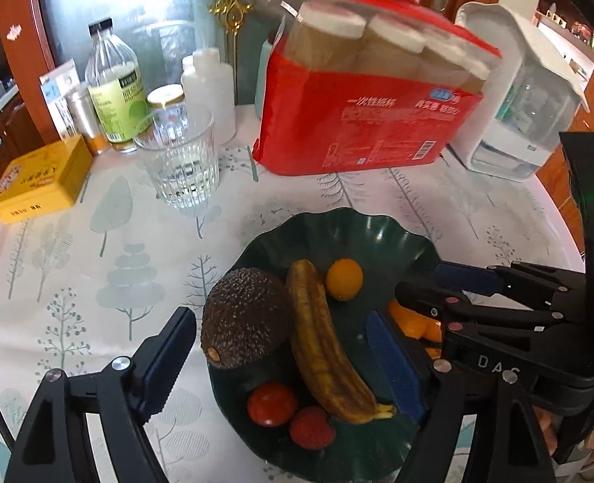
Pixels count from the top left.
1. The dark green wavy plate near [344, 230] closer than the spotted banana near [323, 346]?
nope
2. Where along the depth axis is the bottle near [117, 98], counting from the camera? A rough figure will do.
23 cm from the camera.
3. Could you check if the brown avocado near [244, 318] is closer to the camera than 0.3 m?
yep
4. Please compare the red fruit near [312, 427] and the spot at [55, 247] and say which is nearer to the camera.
The red fruit near [312, 427] sits closer.
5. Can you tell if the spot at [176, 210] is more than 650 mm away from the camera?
nope
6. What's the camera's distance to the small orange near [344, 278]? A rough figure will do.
It's roughly 21 cm from the lens.
